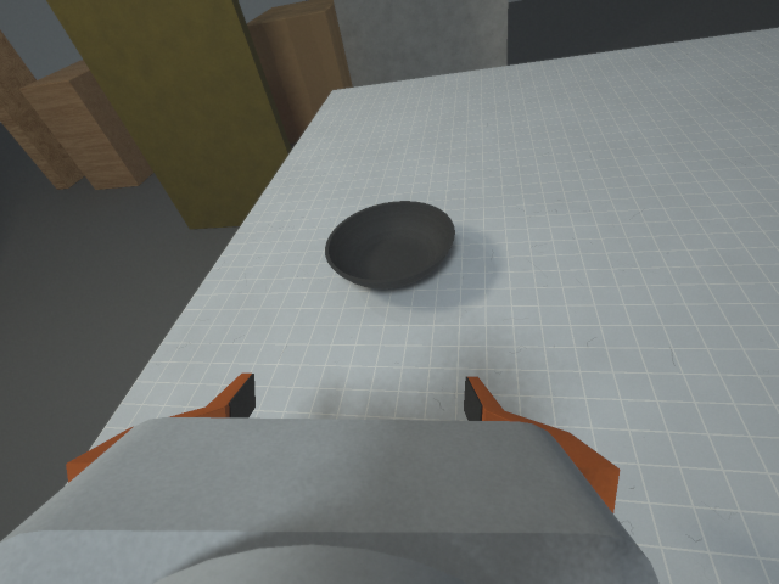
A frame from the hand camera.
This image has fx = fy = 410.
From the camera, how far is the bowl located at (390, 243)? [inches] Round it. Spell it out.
thirteen inches
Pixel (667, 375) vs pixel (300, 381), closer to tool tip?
pixel (300, 381)
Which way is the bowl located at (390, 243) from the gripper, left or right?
right
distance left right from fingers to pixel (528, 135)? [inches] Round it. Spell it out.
right: seven inches
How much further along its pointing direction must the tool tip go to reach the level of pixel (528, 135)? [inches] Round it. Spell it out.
twelve inches
